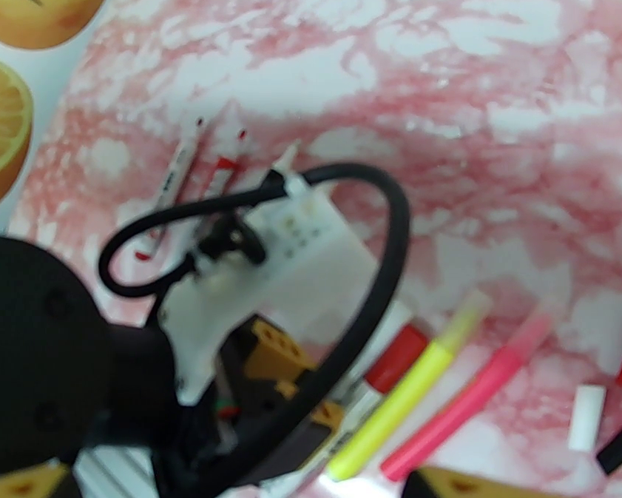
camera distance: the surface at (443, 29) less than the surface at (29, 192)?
yes

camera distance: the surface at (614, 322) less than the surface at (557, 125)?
yes

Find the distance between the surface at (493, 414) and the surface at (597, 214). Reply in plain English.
My estimate is 0.117 metres.

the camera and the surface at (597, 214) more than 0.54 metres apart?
no

